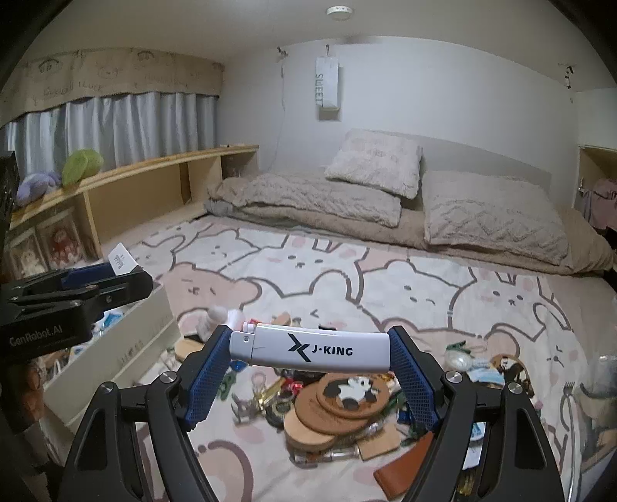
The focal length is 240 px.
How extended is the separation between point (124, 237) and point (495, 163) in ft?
5.764

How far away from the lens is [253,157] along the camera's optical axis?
133.3cm

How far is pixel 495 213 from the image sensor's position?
0.665 m

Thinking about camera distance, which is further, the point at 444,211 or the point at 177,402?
the point at 444,211

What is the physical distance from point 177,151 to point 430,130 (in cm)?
135.3

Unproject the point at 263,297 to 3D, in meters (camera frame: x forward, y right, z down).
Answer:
(0.540, -0.109, 0.077)

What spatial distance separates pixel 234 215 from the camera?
3.197 ft

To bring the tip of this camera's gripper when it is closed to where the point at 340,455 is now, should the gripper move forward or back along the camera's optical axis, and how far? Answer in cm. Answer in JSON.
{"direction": "forward", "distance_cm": 8.8}

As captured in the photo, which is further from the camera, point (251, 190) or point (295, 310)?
point (251, 190)

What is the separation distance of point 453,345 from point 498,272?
0.413 m

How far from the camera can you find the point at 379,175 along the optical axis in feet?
2.907

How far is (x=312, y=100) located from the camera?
105.9 centimetres

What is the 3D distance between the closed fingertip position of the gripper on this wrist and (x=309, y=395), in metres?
0.200

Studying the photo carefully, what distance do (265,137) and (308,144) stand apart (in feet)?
0.920

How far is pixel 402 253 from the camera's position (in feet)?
2.319

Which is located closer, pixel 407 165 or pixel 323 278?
pixel 323 278

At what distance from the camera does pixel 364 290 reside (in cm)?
55.1

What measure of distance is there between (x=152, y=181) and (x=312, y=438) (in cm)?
123.0

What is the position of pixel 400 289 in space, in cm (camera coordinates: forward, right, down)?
(55.0, 21.9, 6.0)

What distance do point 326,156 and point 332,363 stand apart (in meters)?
1.263

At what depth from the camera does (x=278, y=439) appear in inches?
9.62

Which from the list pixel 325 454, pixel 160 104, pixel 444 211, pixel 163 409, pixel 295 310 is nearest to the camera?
pixel 163 409

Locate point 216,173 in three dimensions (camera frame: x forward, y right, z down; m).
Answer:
(1.069, -0.475, -0.457)

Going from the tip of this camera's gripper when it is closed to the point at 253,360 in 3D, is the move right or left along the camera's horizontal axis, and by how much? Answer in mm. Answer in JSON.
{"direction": "left", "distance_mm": 28}

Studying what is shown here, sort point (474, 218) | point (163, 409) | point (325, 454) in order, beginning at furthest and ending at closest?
point (474, 218) > point (325, 454) > point (163, 409)

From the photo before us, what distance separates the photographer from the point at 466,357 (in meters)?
0.317

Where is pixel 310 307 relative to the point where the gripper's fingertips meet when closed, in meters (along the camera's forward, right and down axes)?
(0.372, -0.002, 0.055)
